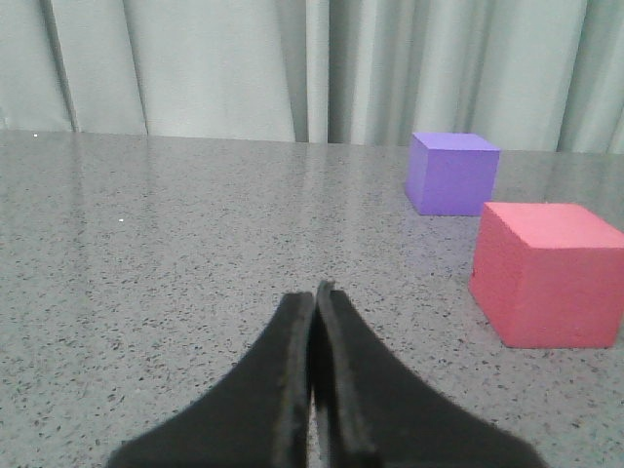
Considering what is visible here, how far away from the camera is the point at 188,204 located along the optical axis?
0.423 meters

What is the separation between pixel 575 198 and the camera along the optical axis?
1.558 feet

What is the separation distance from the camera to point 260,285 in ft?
0.990

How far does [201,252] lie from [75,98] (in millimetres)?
394

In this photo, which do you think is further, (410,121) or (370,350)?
(410,121)

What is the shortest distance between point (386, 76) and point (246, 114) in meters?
0.196

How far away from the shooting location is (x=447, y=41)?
0.601m

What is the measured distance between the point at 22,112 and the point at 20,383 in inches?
20.56

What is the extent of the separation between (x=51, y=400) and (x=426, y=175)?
308mm

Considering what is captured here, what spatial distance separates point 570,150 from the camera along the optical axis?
65.6cm

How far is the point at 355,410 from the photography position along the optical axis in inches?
2.66

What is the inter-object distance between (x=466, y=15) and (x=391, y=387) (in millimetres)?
613

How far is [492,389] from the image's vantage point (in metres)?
0.225

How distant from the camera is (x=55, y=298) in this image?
279 mm

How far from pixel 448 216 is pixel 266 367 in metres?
0.358

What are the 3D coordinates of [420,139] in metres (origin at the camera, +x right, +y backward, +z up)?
(0.096, -0.426, 0.064)

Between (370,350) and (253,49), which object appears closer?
(370,350)

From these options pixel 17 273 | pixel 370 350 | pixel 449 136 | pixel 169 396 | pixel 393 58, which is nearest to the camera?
pixel 370 350

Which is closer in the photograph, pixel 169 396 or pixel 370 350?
pixel 370 350

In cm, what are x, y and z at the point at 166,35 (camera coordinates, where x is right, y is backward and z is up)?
(-18.3, -60.2, 22.1)

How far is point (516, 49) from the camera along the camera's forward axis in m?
0.612

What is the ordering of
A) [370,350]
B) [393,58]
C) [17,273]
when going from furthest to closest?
[393,58] > [17,273] > [370,350]

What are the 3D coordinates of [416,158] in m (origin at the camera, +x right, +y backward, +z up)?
(0.095, -0.436, 0.049)
